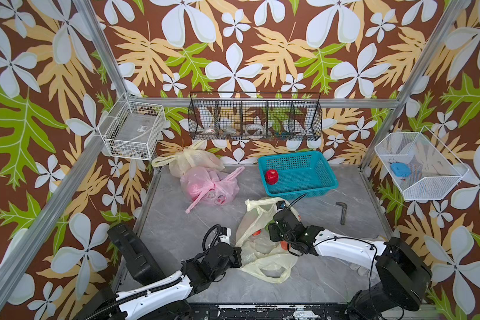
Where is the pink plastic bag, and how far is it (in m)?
(214, 188), 1.011 m
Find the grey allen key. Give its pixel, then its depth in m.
(344, 205), 1.053 m
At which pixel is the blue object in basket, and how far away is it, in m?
(400, 169), 0.849 m
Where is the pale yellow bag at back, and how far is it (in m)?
(194, 155), 1.070 m
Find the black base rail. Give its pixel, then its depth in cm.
(200, 316), 75.7 cm
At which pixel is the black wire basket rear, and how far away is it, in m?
(217, 115), 0.979 m
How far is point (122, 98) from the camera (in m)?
0.91
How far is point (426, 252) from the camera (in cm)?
80.8
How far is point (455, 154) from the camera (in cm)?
69.1
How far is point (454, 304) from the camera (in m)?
0.69
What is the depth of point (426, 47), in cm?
79.2
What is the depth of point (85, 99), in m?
0.71
